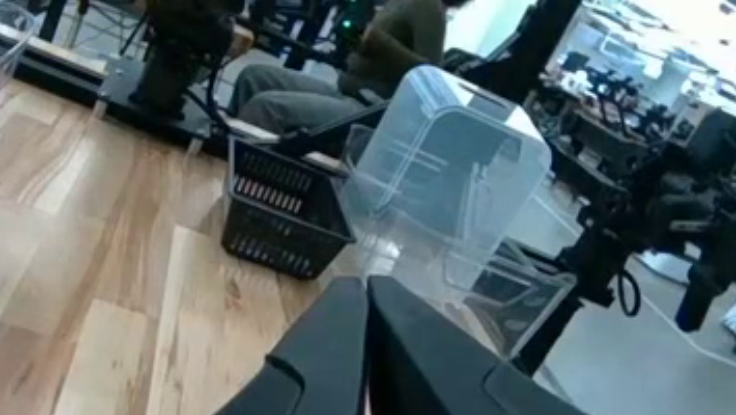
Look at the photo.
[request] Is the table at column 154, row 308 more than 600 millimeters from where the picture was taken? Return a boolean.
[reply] false
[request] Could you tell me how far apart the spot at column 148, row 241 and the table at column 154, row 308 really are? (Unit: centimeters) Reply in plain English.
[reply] From the spot at column 148, row 241 to the table at column 154, row 308 it is 8.8 centimeters.
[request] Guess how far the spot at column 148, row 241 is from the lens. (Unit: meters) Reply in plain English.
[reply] The distance between the lens and the spot at column 148, row 241 is 0.520 meters.
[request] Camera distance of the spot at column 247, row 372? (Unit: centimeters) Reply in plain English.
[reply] The range from the camera to the spot at column 247, row 372 is 43.2 centimeters.
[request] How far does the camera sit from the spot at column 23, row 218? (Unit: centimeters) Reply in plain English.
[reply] The spot at column 23, row 218 appears at a camera distance of 46.6 centimeters.
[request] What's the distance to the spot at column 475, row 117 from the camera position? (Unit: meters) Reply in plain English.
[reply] The z-distance from the camera to the spot at column 475, row 117 is 0.572 meters.
